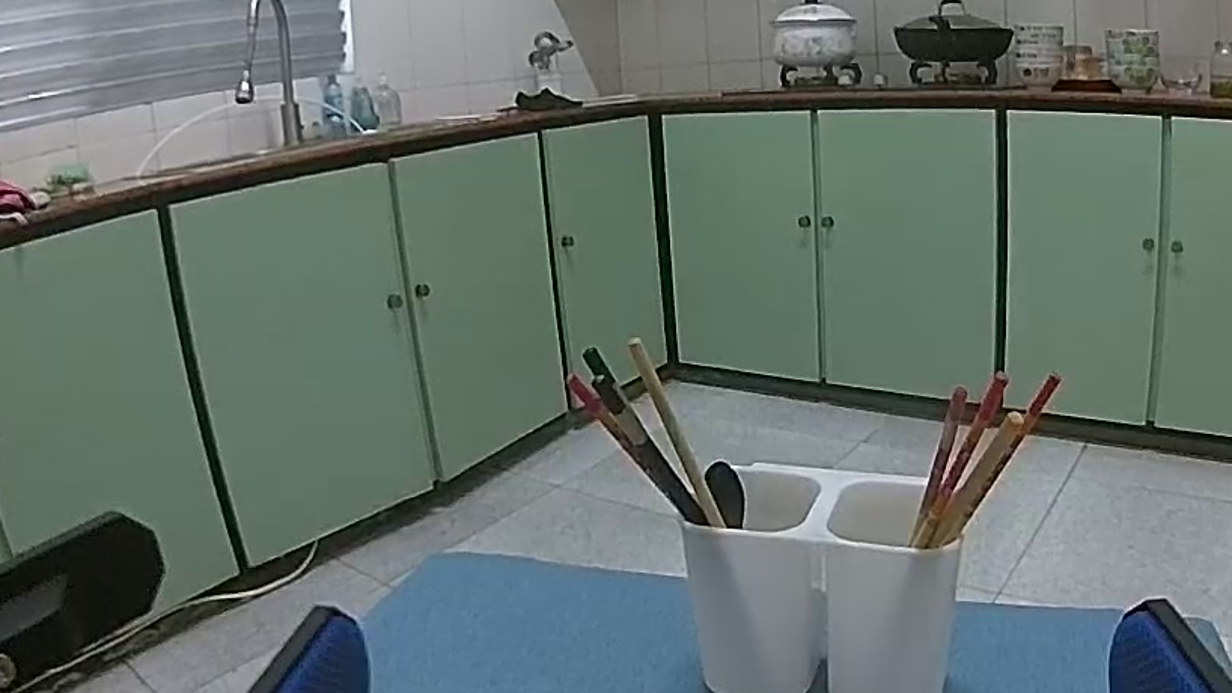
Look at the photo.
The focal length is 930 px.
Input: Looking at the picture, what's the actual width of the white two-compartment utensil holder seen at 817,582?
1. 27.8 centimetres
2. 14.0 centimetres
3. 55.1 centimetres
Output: 2
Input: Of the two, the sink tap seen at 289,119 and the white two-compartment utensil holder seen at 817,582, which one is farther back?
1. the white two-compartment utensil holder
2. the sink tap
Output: 2
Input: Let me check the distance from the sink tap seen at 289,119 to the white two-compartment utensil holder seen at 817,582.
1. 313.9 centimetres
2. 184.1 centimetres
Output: 2
